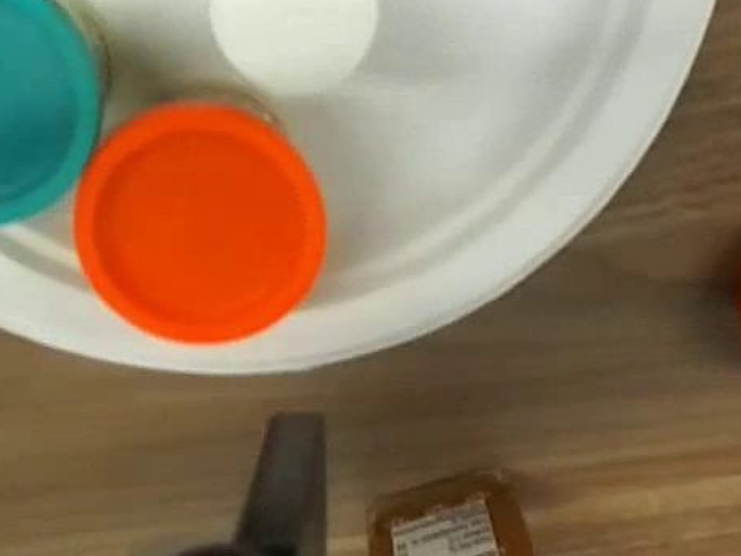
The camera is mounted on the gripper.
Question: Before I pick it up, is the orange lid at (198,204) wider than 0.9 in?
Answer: yes

